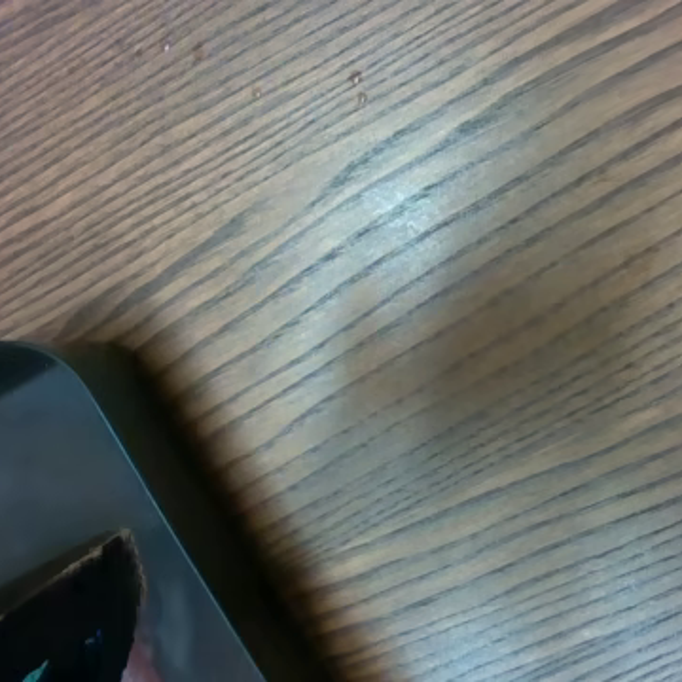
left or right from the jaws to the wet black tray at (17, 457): Left.
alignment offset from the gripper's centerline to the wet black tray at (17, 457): 14.8cm to the left and 5.8cm down.
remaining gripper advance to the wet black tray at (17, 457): 10.7cm.
